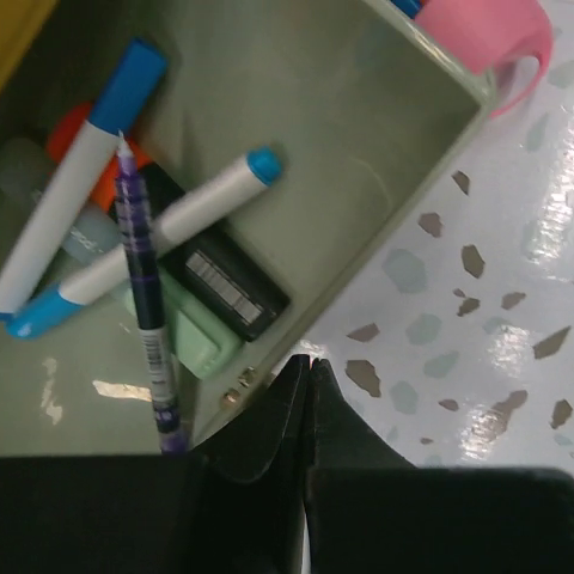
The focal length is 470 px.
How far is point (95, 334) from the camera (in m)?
0.213
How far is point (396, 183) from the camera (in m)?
0.185
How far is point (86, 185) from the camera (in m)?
0.179
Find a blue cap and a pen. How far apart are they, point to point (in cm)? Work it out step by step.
Blue cap: pixel (133, 80), depth ≈ 17.1 cm
Pen: pixel (133, 209), depth ≈ 16.6 cm
Offset across the image ≈ 4.9 cm
Depth offset = 17.1 − 16.6 = 0.5 cm
Total distance = √(offset across the image² + depth offset²) = √(4.9² + 0.5²) = 4.9 cm
